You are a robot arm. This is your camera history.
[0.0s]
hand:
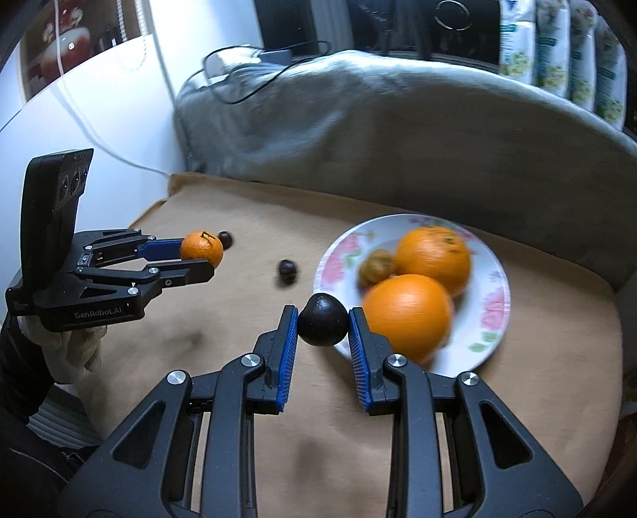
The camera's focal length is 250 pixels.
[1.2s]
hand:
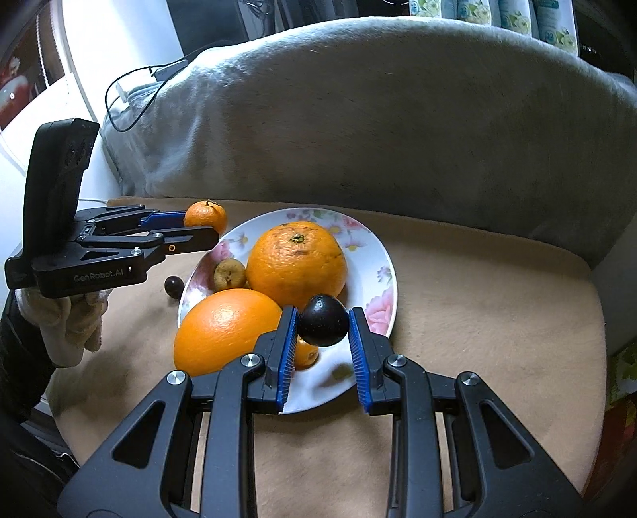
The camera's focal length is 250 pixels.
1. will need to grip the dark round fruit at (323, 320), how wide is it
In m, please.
I'd put it at 0.024 meters.
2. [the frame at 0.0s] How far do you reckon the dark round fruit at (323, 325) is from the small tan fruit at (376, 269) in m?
My estimate is 0.096 meters.
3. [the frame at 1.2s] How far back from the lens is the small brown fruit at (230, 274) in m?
Depth: 0.172 meters.
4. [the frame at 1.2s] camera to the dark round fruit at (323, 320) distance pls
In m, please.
0.112 meters, roughly.
